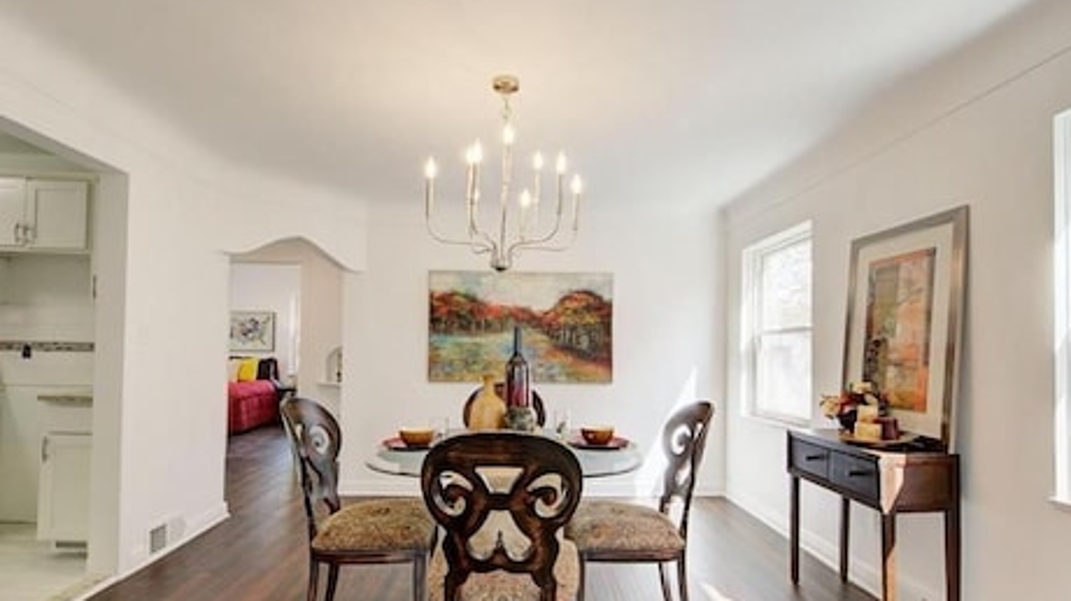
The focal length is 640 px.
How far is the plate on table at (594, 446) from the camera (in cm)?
283.6
